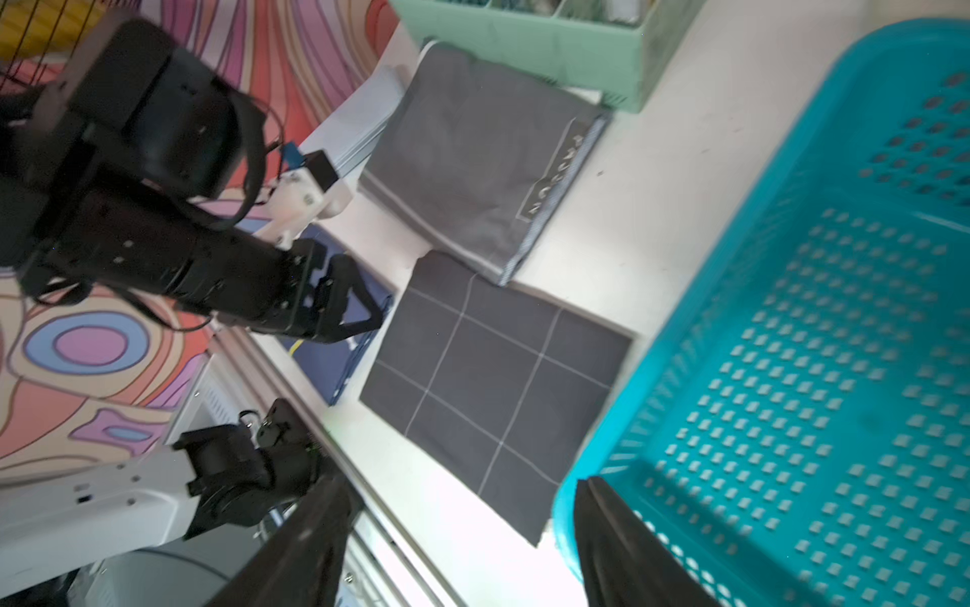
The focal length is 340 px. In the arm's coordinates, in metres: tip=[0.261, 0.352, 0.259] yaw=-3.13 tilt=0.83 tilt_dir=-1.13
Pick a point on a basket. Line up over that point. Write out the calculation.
Basket: pixel (779, 443)
Going straight down, the gripper lands at: (581, 434)
Gap right in the picture: about 0.142 m
Gap up in the picture: about 0.000 m
Picture right, in the arm's axes = (cos(yaw), sin(yaw)) = (cos(-3.13), sin(-3.13)) = (-1.000, -0.012)
Picture up, in the arm's axes = (-sin(yaw), cos(yaw)) = (0.012, -1.000)
Move = gap right * picture right + gap up * picture up = 0.142 * (-1.000, -0.012) + 0.000 * (0.012, -1.000) = (-0.142, -0.002) m
Target = tip + move = (0.261, 0.352) + (-0.142, -0.002) = (0.119, 0.350) m
Distance to move = sqrt((-0.142)^2 + (-0.002)^2) = 0.142 m
Already lined up (within 0.02 m)? 0.142 >= 0.02, so no
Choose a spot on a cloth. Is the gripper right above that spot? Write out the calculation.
Cloth: pixel (486, 142)
Going straight down, the gripper lands at: (581, 434)
Gap right in the picture: about -0.089 m
Gap up in the picture: about 0.314 m
Picture right, in the arm's axes = (cos(yaw), sin(yaw)) = (cos(-3.13), sin(-3.13)) = (-1.000, -0.012)
Picture up, in the arm's axes = (-sin(yaw), cos(yaw)) = (0.012, -1.000)
Move = gap right * picture right + gap up * picture up = -0.089 * (-1.000, -0.012) + 0.314 * (0.012, -1.000) = (0.093, -0.313) m
Target = tip + move = (0.261, 0.352) + (0.093, -0.313) = (0.354, 0.039) m
Distance to move = sqrt(0.093^2 + (-0.313)^2) = 0.327 m
Lined up (within 0.02 m)? 0.327 >= 0.02, so no
